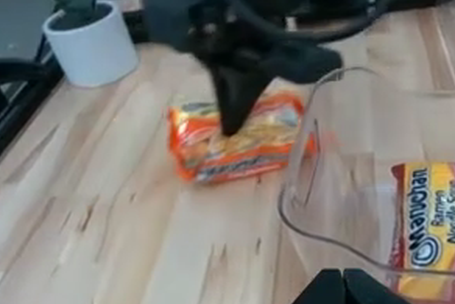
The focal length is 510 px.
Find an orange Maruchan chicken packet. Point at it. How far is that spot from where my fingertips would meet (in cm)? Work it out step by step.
Where the fingertips would meet: at (339, 292), depth ≈ 11.0 cm
Orange Maruchan chicken packet: at (217, 158), depth ≈ 46.5 cm
Ahead = object depth - fingertip depth = 46.5 - 11.0 = 35.5 cm
Right of the fingertips ≈ -8.0 cm
Down from the fingertips ≈ -6.1 cm
Distance = √(ahead² + right² + down²) = √(35.5² + (-8.0)² + (-6.1)²) = 36.9 cm
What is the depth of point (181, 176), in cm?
49.7
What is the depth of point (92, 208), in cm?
48.3
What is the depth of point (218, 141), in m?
0.463
